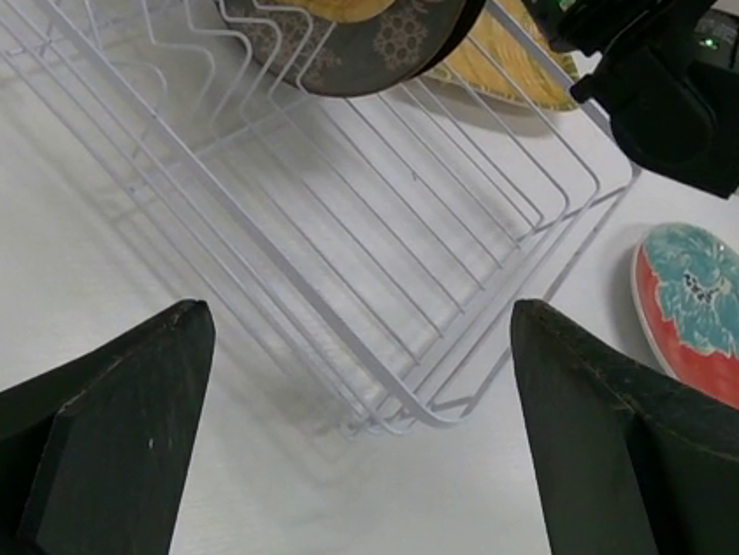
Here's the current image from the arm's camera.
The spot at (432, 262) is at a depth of 20.3 in.
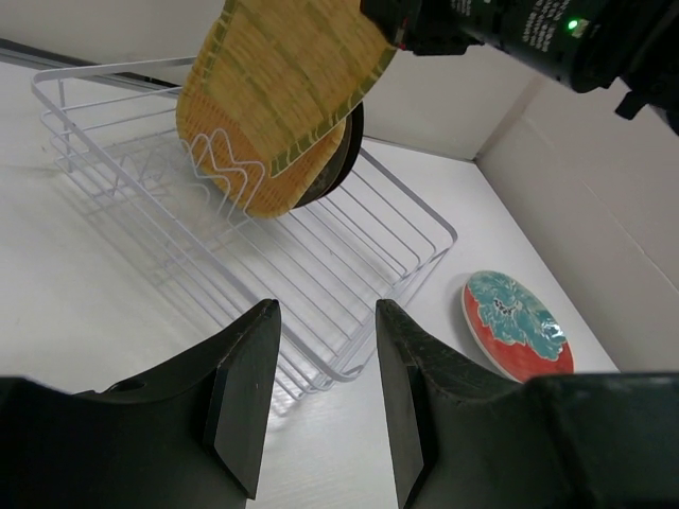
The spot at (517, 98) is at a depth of 37.6 in.
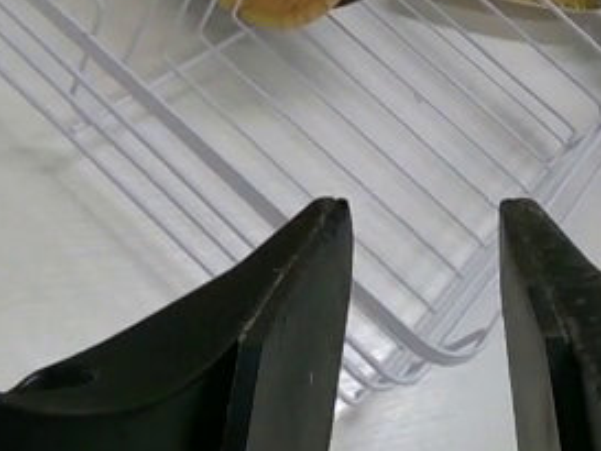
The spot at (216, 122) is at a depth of 19.9 in.
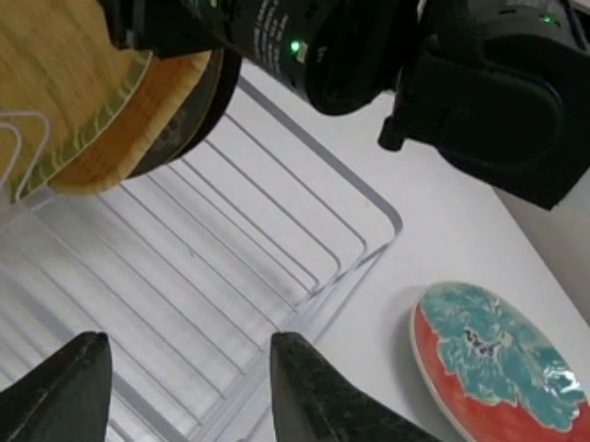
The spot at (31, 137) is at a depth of 18.4 in.
